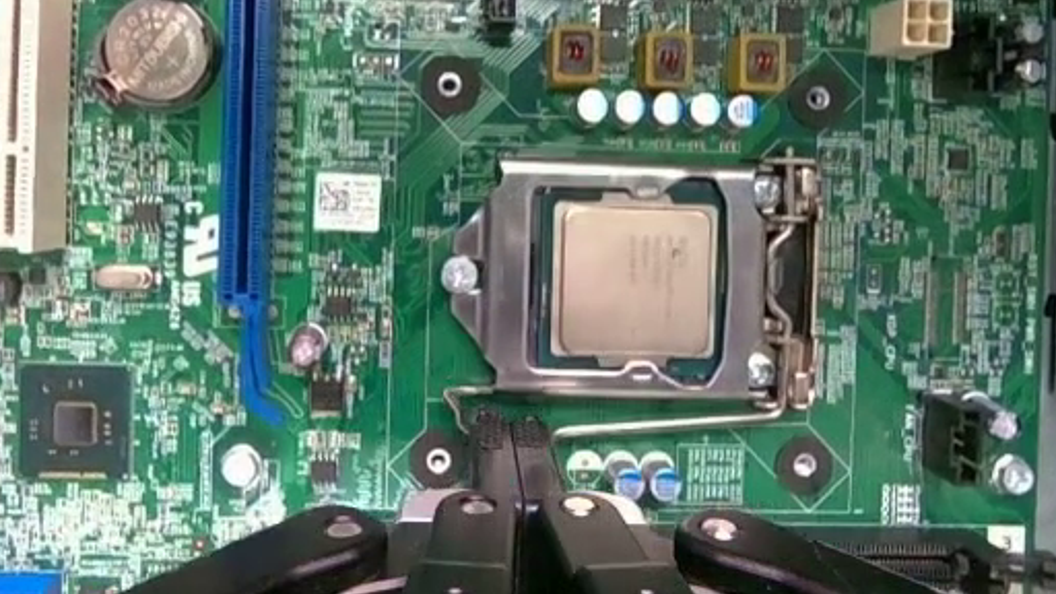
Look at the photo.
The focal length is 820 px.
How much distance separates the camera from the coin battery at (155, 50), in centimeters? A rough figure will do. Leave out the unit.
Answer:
16
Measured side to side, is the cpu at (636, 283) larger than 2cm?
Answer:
yep
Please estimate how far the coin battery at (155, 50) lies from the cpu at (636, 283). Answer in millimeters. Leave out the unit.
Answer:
103
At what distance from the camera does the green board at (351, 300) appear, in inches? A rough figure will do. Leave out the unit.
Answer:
6
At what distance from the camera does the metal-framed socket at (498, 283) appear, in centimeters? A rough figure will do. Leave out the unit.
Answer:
16
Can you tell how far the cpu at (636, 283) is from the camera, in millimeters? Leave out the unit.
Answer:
160
